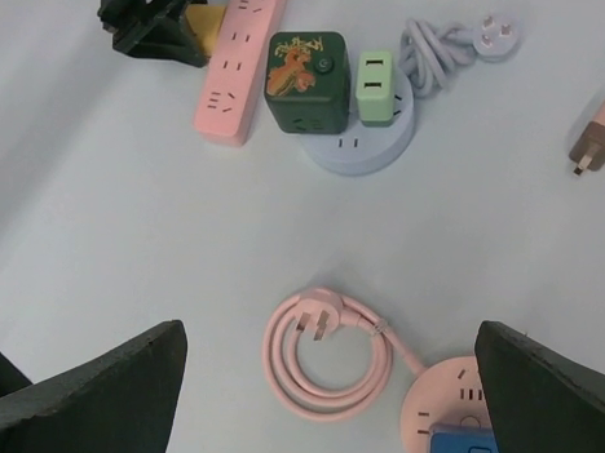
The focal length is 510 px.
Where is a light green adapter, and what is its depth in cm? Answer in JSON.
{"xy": [376, 87], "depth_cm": 37.4}
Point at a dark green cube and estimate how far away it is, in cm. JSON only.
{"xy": [305, 79], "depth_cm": 36.6}
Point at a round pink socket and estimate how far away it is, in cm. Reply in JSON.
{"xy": [440, 418], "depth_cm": 36.6}
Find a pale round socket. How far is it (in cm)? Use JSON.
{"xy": [356, 147], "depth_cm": 41.8}
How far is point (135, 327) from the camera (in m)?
0.449
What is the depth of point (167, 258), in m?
0.455
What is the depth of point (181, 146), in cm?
47.4
